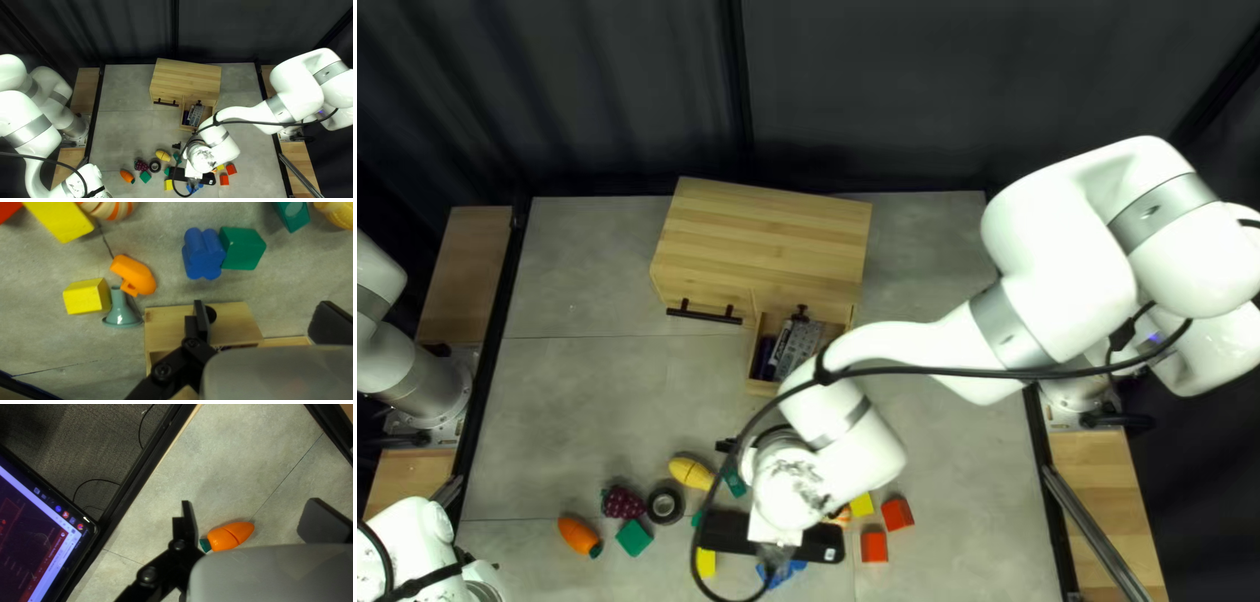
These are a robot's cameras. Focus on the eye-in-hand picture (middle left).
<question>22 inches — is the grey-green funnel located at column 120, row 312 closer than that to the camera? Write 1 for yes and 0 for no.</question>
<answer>1</answer>
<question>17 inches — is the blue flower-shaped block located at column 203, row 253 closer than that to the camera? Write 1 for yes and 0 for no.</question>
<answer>1</answer>
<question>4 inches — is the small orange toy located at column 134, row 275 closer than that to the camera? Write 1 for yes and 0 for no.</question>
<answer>0</answer>
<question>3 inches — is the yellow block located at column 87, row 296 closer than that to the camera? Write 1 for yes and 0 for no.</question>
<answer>0</answer>
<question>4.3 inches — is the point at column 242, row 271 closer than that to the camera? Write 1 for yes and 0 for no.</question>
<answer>0</answer>
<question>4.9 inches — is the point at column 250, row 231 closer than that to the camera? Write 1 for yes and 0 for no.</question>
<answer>0</answer>
